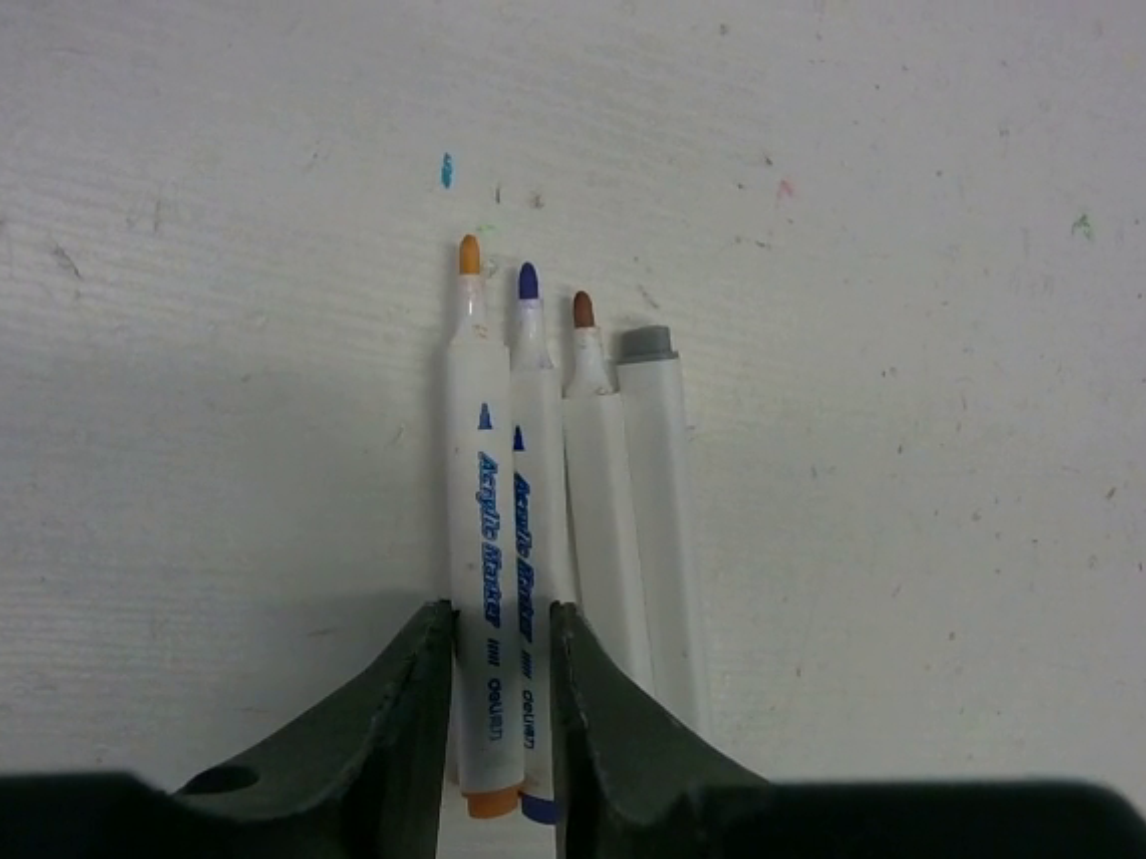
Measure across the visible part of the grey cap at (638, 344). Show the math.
Physical span ≈ 1.0 cm
Opposite edges: (619, 346), (671, 341)
Apparent span = √((671 − 619)² + (346 − 341)²) = 52 px
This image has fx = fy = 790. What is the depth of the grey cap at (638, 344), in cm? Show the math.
Depth = focal length × physical span ÷ apparent span = 790 × 1.0 ÷ 52 = 15.2 cm
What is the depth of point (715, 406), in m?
0.17
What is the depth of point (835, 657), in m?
0.18
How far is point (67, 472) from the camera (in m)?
0.14
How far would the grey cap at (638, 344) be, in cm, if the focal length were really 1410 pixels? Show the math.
Depth = focal length × physical span ÷ apparent span = 1410 × 1.0 ÷ 52 = 27.1 cm
